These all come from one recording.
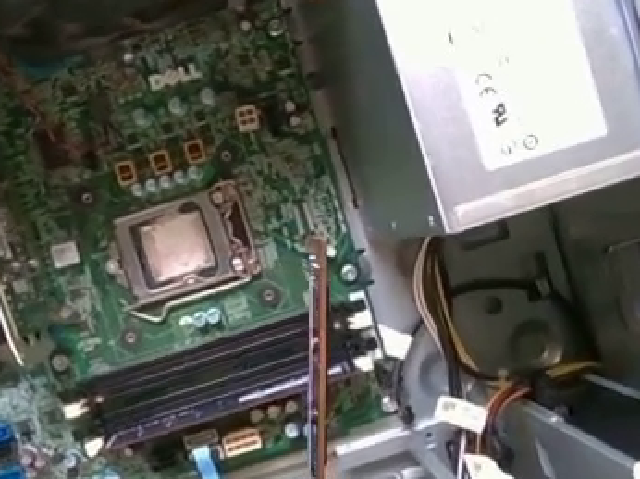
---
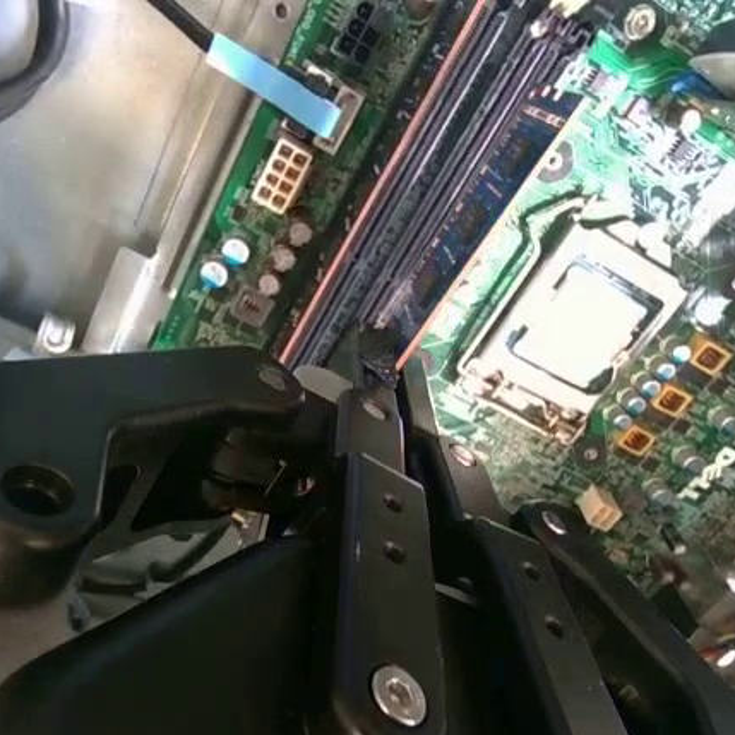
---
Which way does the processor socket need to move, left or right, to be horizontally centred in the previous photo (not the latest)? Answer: right
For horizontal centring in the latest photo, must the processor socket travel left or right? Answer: left
